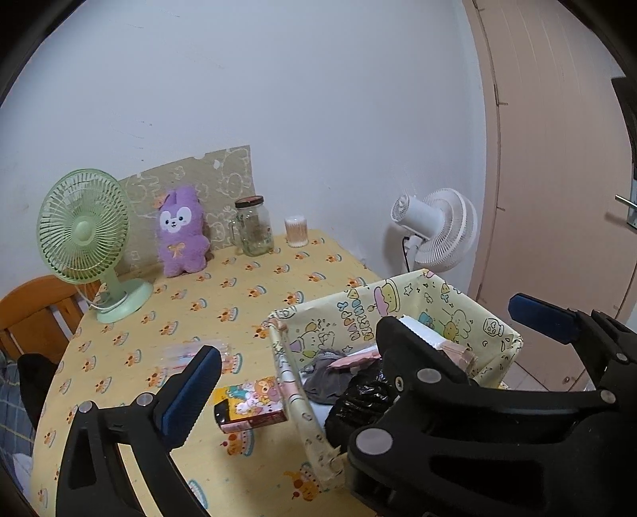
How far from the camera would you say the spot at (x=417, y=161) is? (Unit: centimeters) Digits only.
79.7

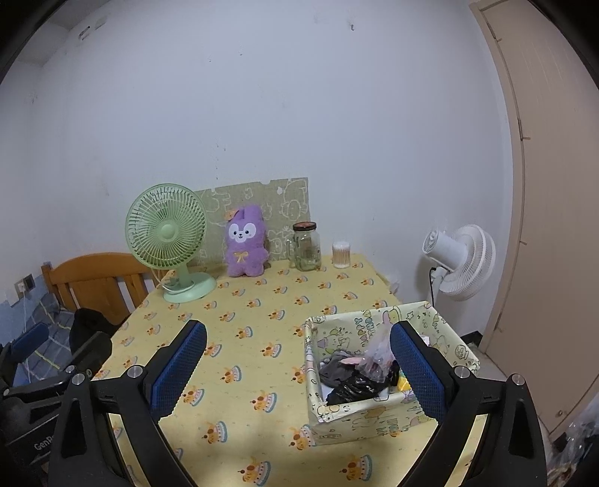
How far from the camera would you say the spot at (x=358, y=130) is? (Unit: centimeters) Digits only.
69.1

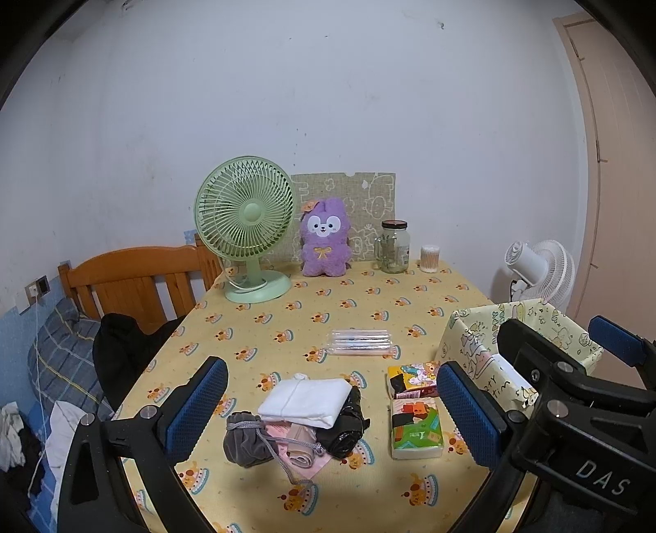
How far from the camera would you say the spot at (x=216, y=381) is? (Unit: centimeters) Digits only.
9.8

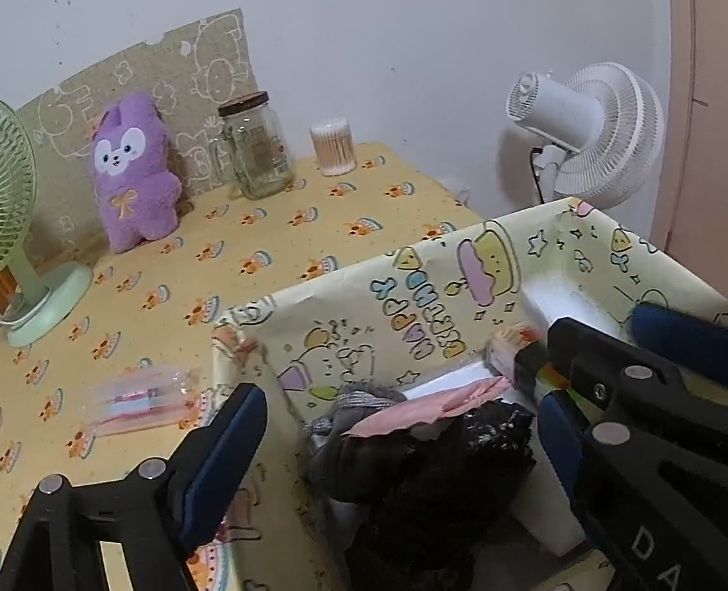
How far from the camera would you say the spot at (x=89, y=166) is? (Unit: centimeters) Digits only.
51.5

